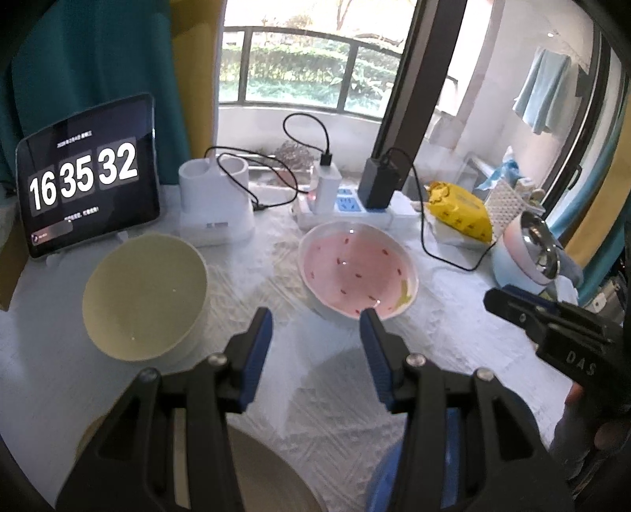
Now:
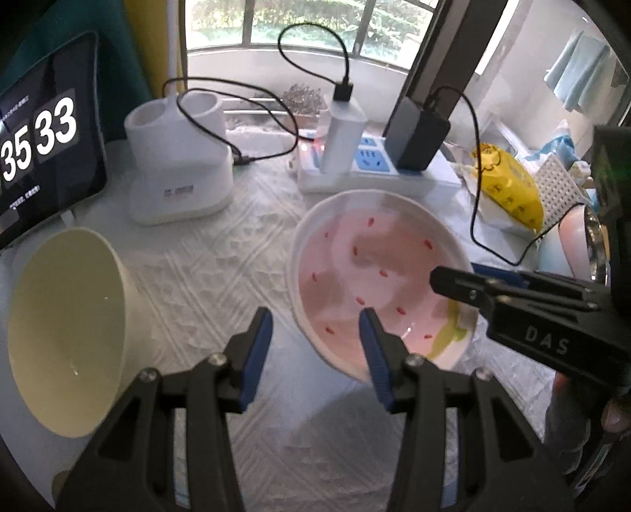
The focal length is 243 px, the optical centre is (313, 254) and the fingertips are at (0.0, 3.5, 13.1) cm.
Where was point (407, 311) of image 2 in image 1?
[376, 297]
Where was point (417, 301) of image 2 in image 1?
[381, 289]
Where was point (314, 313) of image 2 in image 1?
[315, 298]
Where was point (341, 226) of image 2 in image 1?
[327, 243]
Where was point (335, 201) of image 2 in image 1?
[322, 227]
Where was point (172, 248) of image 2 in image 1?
[215, 261]
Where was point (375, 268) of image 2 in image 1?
[353, 271]
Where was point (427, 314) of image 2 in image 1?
[388, 295]
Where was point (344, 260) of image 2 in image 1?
[331, 266]
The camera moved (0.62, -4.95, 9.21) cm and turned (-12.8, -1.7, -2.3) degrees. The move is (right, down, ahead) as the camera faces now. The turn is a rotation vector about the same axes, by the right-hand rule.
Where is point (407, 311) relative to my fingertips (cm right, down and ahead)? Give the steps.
Match in image 1: (376, 297)
Lens distortion: small
With the camera's turn undone = (376, 297) rotated by (12.8, 1.7, 2.3) degrees = (382, 245)
Disparity in y = 245 − 311 = -66 px
Pixels from centre = 245 − 254 = -9 px
Depth = (focal length × move down − pixels from centre × move ahead) ÷ disparity = (243 × (-4.95) − (-9) × 9.21) ÷ (-66) = (-1202.85 − (-82.89)) ÷ (-66) = -1119.96 ÷ (-66) = 17.0 cm
Right of the camera ≈ 7.1 cm
Down from the camera ≈ 4.3 cm
From the fingertips = (right, down, depth) − fingertips = (7.1, 4.3, 17.0) − (0.0, 3.5, 13.1) = (7.1, 0.8, 3.9) cm
If I closed now, would that point be between the fingertips? no
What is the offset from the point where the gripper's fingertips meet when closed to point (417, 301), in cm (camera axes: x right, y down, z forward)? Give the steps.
Match in image 1: (381, 289)
Lens distortion: small
With the camera's turn undone = (381, 289) rotated by (12.8, 1.7, 2.3) degrees = (388, 237)
Disparity in y = 237 − 301 = -64 px
Pixels from centre = 237 − 254 = -17 px
Depth = (focal length × move down − pixels from centre × move ahead) ÷ disparity = (243 × (-4.95) − (-17) × 9.21) ÷ (-64) = (-1202.85 − (-156.57)) ÷ (-64) = -1046.28 ÷ (-64) = 16.3 cm
Right of the camera ≈ 7.5 cm
Down from the camera ≈ 3.4 cm
From the fingertips = (right, down, depth) − fingertips = (7.5, 3.4, 16.3) − (0.0, 3.5, 13.1) = (7.5, -0.1, 3.2) cm
If I closed now, would that point be between the fingertips? no
